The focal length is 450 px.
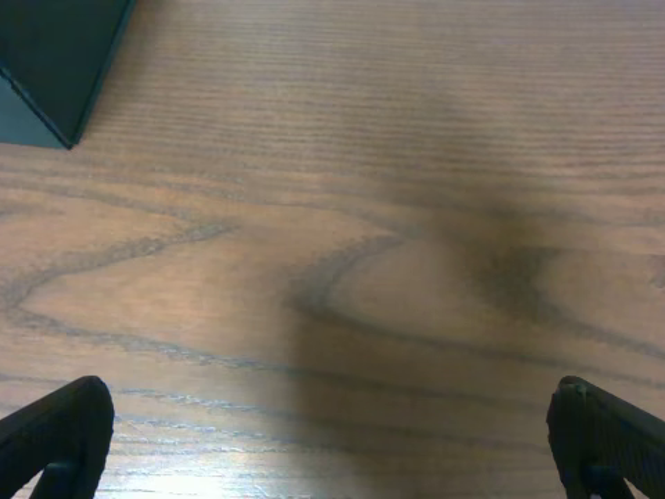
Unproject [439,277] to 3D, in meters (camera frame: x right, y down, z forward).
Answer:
(0.051, 0.013, 0.214)

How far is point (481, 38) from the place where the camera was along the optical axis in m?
0.269

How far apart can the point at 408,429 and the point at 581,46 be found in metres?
0.243

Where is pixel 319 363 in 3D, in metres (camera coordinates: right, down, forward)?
(-0.006, 0.050, 0.198)

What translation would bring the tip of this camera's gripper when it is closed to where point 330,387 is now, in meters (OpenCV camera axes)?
(0.000, 0.025, 0.100)

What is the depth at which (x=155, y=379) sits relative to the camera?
19.4cm

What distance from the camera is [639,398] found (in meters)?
0.197

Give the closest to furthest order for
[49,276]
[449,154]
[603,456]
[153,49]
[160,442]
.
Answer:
[603,456], [160,442], [49,276], [449,154], [153,49]

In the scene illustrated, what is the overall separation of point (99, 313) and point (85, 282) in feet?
0.058

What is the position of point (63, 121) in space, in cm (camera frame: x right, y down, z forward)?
(-13.5, -6.4, 22.3)

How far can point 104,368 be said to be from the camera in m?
0.195

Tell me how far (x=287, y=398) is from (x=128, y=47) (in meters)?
0.218

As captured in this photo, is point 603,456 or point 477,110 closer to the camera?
point 603,456

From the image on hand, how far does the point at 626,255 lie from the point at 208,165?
0.214 m

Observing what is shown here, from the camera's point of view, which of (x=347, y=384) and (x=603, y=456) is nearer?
(x=603, y=456)

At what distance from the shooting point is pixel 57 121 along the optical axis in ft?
0.720

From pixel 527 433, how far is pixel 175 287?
0.168m

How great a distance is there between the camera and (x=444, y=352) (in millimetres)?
202

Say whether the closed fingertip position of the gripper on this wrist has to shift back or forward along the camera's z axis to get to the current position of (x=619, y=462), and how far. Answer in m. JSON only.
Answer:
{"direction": "back", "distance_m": 0.021}

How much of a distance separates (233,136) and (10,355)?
0.146 m

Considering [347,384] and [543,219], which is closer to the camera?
[347,384]

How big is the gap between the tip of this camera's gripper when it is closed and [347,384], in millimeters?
104

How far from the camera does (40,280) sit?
0.208m

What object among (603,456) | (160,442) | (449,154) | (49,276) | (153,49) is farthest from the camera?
(153,49)

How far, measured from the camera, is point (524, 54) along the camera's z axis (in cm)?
26.5

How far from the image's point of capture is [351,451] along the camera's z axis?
0.611ft

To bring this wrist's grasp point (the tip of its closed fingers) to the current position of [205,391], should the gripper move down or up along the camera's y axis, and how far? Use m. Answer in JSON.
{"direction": "down", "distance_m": 0.027}
